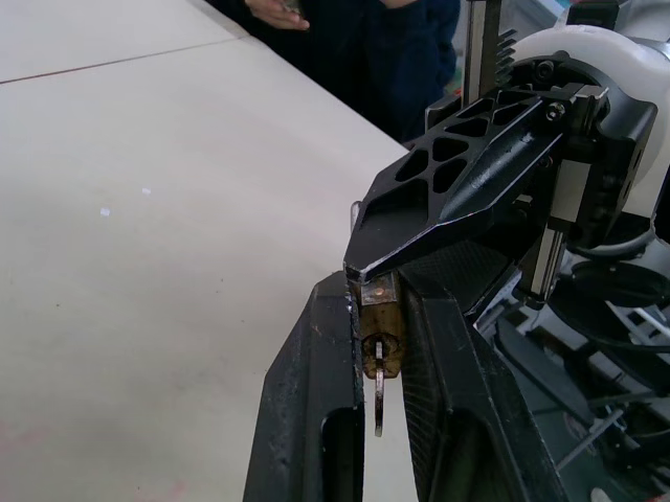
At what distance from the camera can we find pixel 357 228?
0.09 metres

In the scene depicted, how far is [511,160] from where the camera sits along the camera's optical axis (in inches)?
3.86

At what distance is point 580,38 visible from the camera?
0.12 meters

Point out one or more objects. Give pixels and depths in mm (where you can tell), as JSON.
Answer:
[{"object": "brass padlock", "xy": [379, 327], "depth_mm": 83}, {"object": "key", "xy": [377, 403]}]

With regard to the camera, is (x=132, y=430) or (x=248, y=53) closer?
(x=132, y=430)

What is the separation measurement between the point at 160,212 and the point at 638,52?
0.736 ft

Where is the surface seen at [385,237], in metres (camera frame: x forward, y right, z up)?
(0.087, 0.011, 0.003)

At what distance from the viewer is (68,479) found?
127mm

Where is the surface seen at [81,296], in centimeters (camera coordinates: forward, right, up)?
(17.1, -10.6, -1.8)

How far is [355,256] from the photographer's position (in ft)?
0.29

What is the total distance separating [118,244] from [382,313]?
0.17 m

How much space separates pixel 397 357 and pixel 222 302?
15.0 centimetres

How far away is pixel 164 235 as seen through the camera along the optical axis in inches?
8.84

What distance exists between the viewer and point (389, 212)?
0.292ft

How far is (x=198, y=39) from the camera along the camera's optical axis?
0.46 meters

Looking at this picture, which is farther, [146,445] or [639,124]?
[146,445]

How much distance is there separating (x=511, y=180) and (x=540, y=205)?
2.8 centimetres

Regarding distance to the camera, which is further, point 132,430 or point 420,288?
point 132,430
